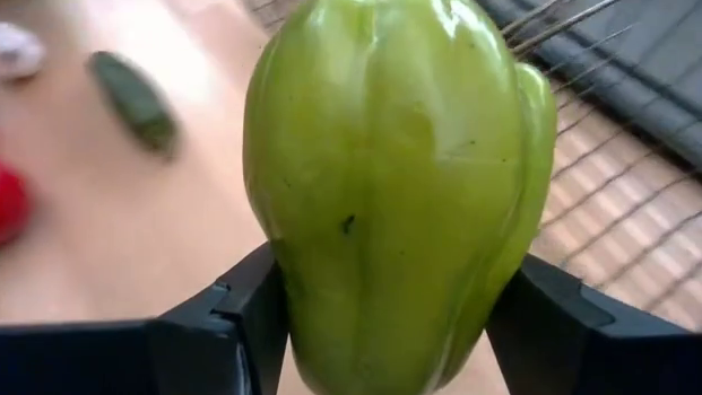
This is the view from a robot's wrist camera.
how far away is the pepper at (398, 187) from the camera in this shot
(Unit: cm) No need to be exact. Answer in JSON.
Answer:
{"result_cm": 7}
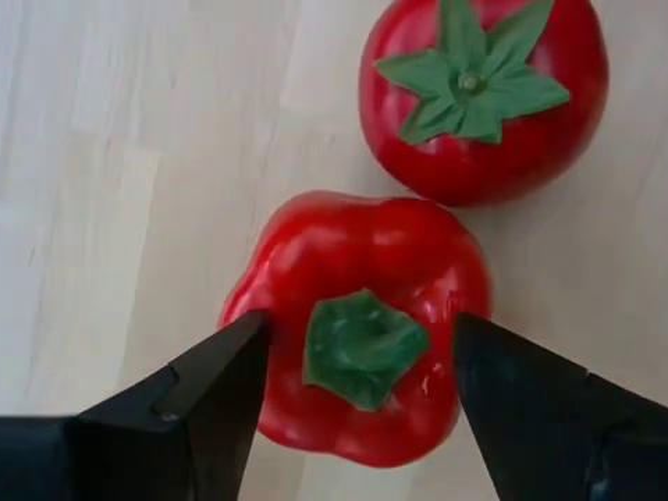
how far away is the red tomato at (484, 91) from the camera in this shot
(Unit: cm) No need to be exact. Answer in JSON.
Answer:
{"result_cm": 11}
